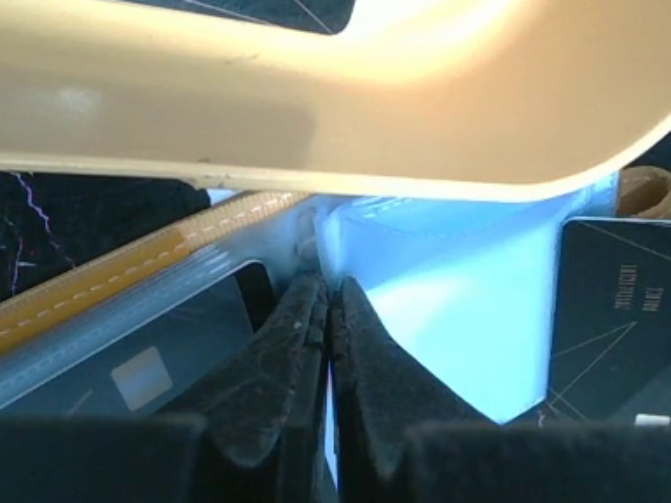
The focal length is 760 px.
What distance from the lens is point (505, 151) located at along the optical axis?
4.13 inches

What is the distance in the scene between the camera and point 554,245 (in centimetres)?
16.8

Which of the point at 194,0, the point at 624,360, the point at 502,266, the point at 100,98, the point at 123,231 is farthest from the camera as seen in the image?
the point at 624,360

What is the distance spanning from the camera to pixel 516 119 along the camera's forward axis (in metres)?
0.112

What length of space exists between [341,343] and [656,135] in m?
0.054

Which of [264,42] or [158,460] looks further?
[264,42]

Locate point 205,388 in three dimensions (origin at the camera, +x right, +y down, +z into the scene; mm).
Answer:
(-15, 16, 88)

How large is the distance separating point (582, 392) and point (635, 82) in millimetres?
106

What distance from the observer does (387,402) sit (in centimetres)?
8.4

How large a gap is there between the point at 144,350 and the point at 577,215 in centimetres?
9.7

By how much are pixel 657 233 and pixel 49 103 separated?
0.130m

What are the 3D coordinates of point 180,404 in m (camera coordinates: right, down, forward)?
(-0.017, 0.017, 0.086)

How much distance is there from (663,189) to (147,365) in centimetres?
13.1

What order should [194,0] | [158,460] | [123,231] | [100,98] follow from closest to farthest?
[158,460] → [100,98] → [194,0] → [123,231]

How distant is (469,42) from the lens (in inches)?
5.02

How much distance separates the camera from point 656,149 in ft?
0.625

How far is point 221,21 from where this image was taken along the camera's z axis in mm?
106

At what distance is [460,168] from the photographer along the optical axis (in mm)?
96

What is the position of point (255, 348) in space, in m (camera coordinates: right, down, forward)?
(-0.010, 0.013, 0.102)

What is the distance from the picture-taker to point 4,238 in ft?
0.376

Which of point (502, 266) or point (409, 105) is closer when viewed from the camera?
point (409, 105)
